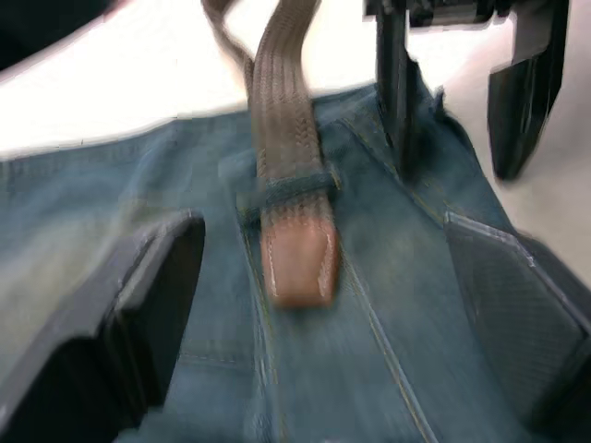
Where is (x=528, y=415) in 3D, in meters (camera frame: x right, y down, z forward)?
(0.044, 0.037, 0.067)

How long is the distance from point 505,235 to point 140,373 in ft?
0.259

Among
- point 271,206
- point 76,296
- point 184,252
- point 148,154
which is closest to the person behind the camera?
point 76,296

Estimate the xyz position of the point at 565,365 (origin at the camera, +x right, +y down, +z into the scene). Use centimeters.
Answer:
(4.5, 2.4, 6.0)

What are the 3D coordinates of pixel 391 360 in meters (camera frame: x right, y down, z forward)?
(0.031, 0.046, 0.118)

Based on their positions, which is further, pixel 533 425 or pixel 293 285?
pixel 293 285

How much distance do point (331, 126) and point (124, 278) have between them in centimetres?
14.4

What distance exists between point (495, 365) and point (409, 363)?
1.59 inches

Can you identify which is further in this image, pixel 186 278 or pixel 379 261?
pixel 379 261

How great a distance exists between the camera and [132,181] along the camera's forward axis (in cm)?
24.7

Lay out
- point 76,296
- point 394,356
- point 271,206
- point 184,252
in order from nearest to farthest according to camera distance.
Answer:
1. point 76,296
2. point 184,252
3. point 394,356
4. point 271,206

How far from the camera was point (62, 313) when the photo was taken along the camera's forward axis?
59mm

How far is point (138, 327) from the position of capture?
62 millimetres

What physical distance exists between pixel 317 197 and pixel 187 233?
8.5 centimetres

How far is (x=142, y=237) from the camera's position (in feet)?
0.247

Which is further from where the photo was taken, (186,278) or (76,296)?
(186,278)

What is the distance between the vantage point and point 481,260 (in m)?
0.084

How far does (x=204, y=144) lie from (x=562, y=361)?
0.233 metres

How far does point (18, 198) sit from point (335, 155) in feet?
0.843

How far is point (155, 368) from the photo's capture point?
0.068m

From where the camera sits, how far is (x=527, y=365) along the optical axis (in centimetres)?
6.8

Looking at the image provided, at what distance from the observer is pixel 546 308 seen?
0.064 metres

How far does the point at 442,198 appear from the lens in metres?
0.156
